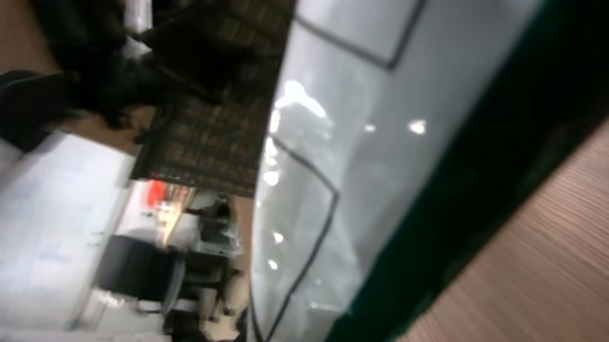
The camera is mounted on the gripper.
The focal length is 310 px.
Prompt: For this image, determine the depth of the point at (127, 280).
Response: 2.50 m.

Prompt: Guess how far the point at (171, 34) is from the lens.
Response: 0.25 m.

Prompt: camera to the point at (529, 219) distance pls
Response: 0.24 m.

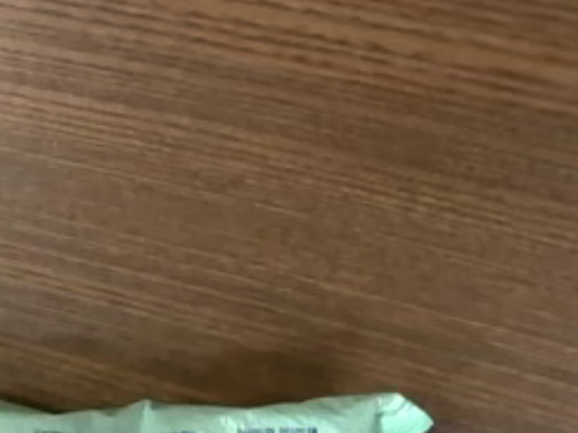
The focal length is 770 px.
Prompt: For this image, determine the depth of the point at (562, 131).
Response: 0.19 m.

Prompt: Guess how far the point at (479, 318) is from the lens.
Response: 0.19 m.

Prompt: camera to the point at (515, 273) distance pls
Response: 0.19 m.

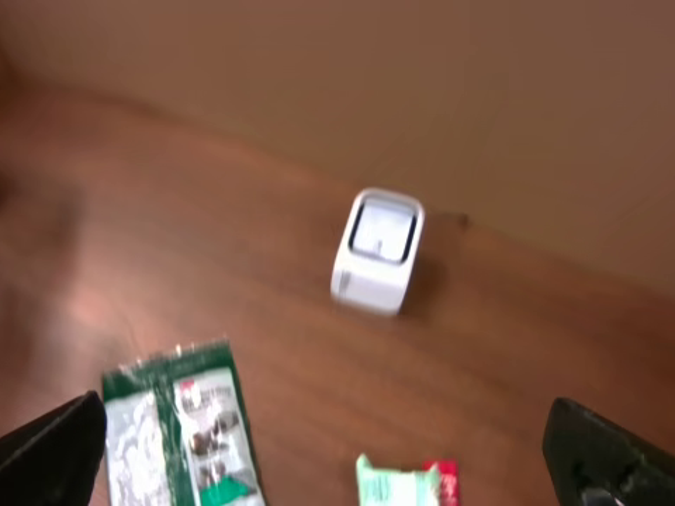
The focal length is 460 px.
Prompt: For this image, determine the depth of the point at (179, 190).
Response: 0.68 m.

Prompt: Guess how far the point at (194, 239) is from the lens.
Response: 0.62 m.

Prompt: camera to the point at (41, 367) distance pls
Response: 0.48 m.

